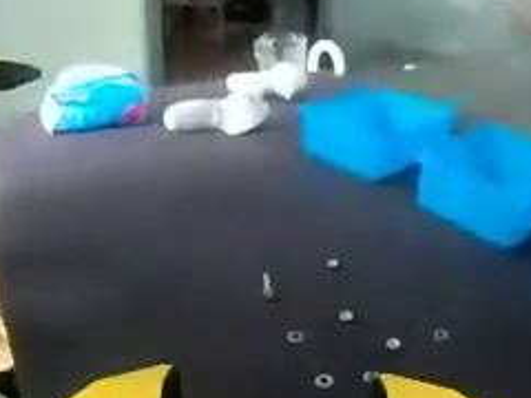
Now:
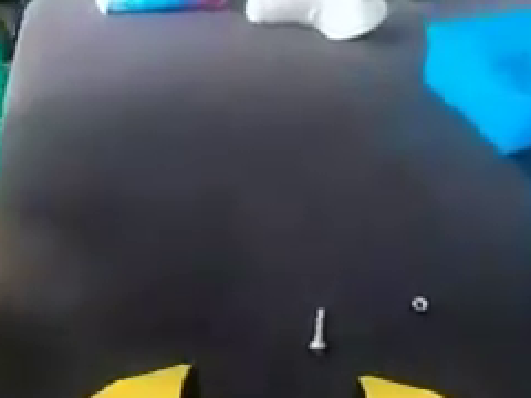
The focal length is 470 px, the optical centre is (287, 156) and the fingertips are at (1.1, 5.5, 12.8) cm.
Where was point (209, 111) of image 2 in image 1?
[152, 185]
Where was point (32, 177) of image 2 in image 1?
[19, 247]
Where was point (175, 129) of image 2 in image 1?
[130, 197]
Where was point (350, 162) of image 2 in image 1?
[262, 202]
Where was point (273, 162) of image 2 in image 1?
[207, 208]
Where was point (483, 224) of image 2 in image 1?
[366, 221]
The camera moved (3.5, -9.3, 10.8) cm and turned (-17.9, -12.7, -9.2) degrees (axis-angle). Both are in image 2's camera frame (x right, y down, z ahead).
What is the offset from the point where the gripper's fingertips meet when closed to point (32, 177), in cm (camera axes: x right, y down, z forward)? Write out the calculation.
Same point in image 1: (19, 247)
Lens distortion: significant, but it mostly cancels in the depth
Corrected for the turn = (19, 247) rotated by (17.9, 12.7, 9.2) degrees = (145, 65)
Shift in x = 145 - 32 = 113 px
Pixels from centre = 145 - 287 = -142 px
Depth = (focal length * move right - pixels from centre * move ahead) / shift = (470 * 3.5 - (-142) * 10.8) / 113 = (1645 - (-1533.6)) / 113 = 3178.6 / 113 = 28.1 cm
Right of the camera ~ -17.1 cm
Down from the camera ~ 1.5 cm
From the fingertips = (right, down, depth) - fingertips = (-17.1, 1.5, 28.1) - (1.1, 5.5, 12.8) = (-18.2, -4.0, 15.3) cm
Would the fingertips close on that exact spot? no
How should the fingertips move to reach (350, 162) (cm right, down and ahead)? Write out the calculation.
Same point in image 1: (262, 202)
Lens distortion: small
Corrected for the turn = (262, 202) rotated by (17.9, 12.7, 9.2) degrees = (373, 57)
Shift in y = 57 - 162 = -105 px
Pixels from centre = 57 - 156 = -99 px
Depth = (focal length * move down - pixels from centre * move ahead) / shift = (470 * (-9.3) - (-99) * 10.8) / (-105) = (-4371 - (-1069.2)) / (-105) = -3301.8 / (-105) = 31.4 cm
Right of the camera = (x - centre x) * depth / focal length = (350 - 287) * 31.4 / 470 = 4.2 cm
Down from the camera = (y - centre y) * depth / focal length = (162 - 156) * 31.4 / 470 = 0.4 cm
From the fingertips = (right, down, depth) - fingertips = (4.2, 0.4, 31.4) - (1.1, 5.5, 12.8) = (3.1, -5.1, 18.6) cm
Would the fingertips close on that exact spot? no
